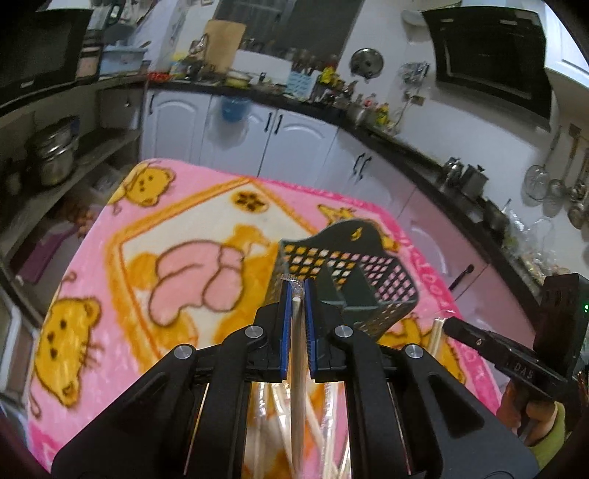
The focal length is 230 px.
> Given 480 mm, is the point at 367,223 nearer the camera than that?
Yep.
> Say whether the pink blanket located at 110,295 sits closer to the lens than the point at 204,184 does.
Yep.
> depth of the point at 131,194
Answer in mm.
397 mm.
